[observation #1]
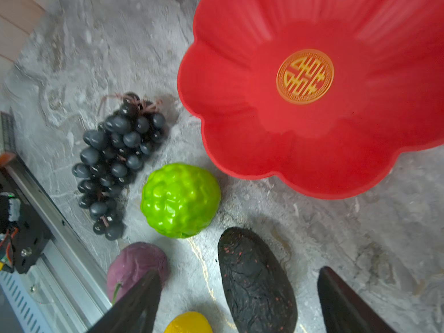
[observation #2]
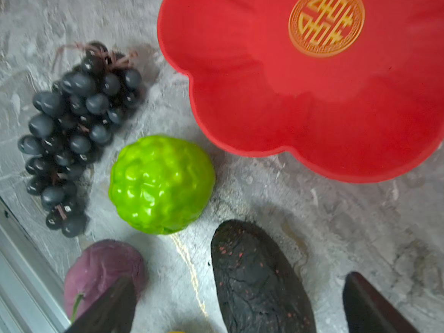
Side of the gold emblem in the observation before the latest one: right.
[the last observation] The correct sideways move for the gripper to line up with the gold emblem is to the right.
